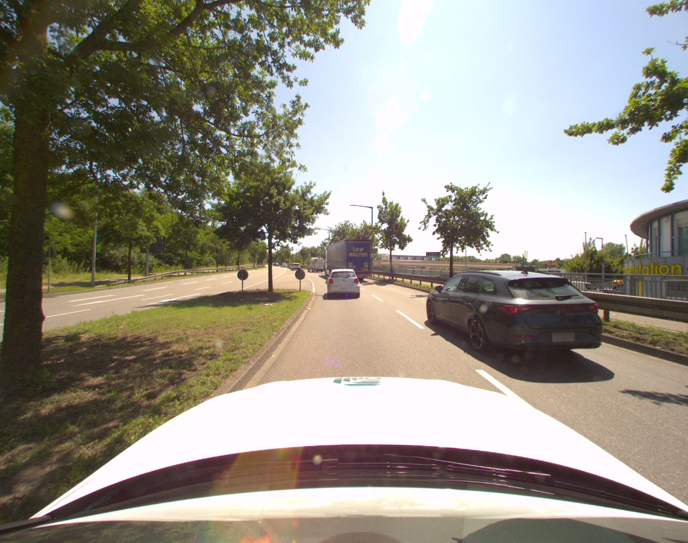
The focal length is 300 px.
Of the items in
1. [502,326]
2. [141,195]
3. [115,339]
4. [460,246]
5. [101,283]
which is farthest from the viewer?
[101,283]

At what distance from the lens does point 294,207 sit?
1552cm

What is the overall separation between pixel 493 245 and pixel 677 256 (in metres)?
9.57

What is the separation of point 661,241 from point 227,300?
25824mm

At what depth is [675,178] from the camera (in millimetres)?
5942

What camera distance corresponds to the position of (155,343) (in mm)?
5771

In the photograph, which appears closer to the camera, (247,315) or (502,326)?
(502,326)

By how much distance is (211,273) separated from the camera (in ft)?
150

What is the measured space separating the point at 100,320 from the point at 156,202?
4.38 meters

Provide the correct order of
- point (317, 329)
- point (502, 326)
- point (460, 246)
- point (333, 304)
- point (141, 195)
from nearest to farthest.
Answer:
1. point (502, 326)
2. point (141, 195)
3. point (317, 329)
4. point (333, 304)
5. point (460, 246)

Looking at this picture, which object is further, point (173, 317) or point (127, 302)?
point (127, 302)

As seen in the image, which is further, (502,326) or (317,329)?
(317,329)

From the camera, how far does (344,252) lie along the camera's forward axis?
1146 inches

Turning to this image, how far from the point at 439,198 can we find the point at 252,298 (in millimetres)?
11648

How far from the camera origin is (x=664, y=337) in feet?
16.2

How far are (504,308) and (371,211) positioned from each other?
32.1 m

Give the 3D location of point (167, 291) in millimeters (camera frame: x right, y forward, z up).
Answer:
(-11677, 20067, -1329)

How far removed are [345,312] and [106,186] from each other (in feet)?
22.9

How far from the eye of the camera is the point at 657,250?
1880 centimetres

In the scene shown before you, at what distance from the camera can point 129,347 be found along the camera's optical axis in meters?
5.47

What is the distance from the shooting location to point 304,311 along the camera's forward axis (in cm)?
1049

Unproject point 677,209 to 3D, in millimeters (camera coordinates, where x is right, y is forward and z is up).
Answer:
(19557, 16616, 3585)

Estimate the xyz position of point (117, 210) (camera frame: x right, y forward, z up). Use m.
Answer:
(-5.07, 6.79, 1.36)
